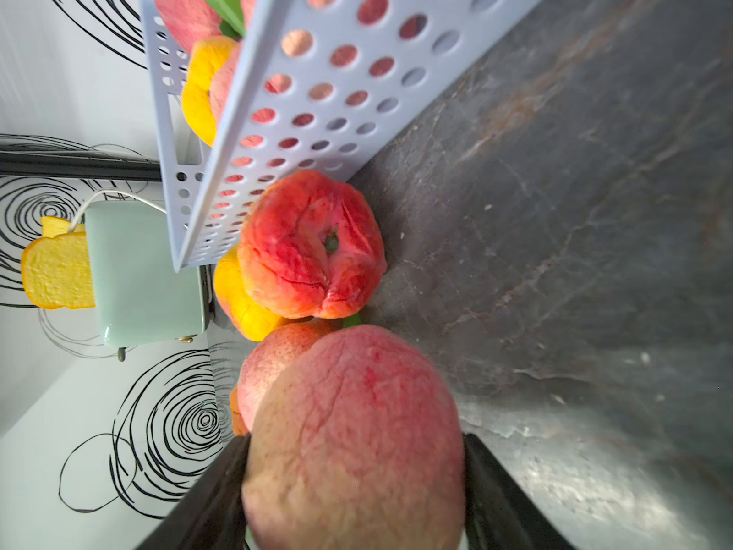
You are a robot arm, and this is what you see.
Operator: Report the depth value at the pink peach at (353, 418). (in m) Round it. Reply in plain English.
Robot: The pink peach at (353, 418) lies at roughly 0.08 m from the camera.
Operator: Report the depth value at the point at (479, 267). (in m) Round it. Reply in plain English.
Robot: The point at (479, 267) lies at roughly 0.12 m from the camera.
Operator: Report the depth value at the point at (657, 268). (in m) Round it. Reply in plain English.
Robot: The point at (657, 268) lies at roughly 0.08 m from the camera.
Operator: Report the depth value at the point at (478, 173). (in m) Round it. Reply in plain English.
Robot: The point at (478, 173) lies at roughly 0.12 m from the camera.
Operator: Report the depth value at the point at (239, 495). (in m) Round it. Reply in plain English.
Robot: The point at (239, 495) lies at roughly 0.08 m from the camera.
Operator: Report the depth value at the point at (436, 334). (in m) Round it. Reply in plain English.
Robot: The point at (436, 334) lies at roughly 0.14 m from the camera.
